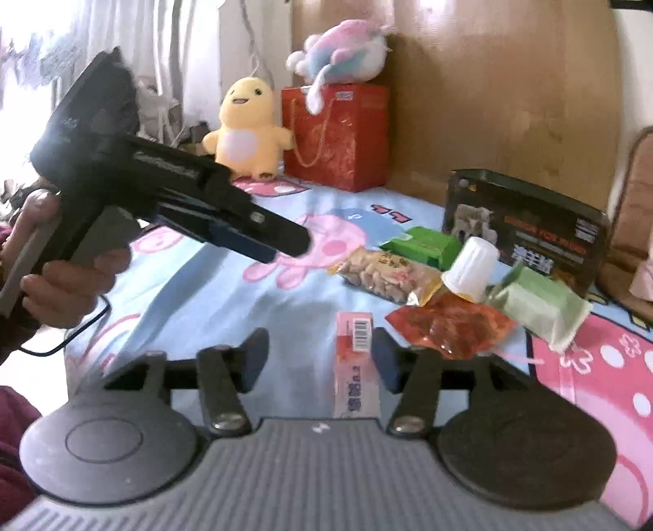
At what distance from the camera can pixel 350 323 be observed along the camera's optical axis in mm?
186

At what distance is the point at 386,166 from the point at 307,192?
176 mm

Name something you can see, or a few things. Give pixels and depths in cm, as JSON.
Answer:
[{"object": "wooden headboard", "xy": [490, 90], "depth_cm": 36.3}, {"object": "pale green wrapped pack", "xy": [539, 306], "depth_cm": 18.7}, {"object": "crinkled red-orange foil packet", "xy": [449, 327], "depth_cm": 19.0}, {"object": "yellow plush chick", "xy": [245, 131], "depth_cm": 54.5}, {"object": "pastel plush toy", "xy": [343, 51], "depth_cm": 40.7}, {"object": "barcode", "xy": [360, 334], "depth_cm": 17.6}]

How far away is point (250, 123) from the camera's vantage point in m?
0.536

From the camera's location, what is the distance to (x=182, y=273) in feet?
0.880

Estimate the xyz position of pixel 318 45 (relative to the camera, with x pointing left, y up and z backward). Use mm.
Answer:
(-1, 374, -430)

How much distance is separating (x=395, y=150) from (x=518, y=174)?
0.247 metres

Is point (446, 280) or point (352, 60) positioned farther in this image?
point (352, 60)

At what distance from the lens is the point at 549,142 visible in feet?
1.063

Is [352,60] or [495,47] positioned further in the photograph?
[352,60]

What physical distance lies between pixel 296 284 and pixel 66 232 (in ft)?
0.620

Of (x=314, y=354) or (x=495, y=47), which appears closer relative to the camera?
(x=314, y=354)

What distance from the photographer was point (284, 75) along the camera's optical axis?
2.431ft

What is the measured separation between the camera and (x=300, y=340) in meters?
0.204

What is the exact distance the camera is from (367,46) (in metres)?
0.418

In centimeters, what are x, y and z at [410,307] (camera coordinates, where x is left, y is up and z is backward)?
(-6.8, -3.3, -21.7)

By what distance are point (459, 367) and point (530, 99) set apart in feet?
1.470

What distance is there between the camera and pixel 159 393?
0.064 metres
